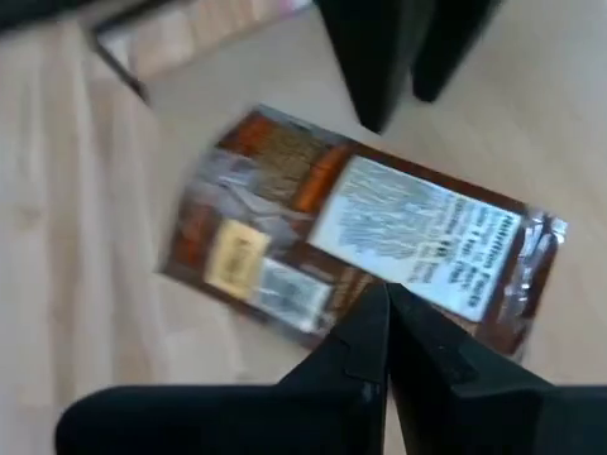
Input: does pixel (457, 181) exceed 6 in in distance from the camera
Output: Yes.
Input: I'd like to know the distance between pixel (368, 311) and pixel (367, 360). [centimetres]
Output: 2.1 cm.
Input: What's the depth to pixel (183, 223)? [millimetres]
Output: 333 mm.
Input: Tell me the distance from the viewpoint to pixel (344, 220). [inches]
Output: 12.0 in.
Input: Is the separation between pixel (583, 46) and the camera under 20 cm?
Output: No.
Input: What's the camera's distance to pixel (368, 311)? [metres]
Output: 0.085 m.
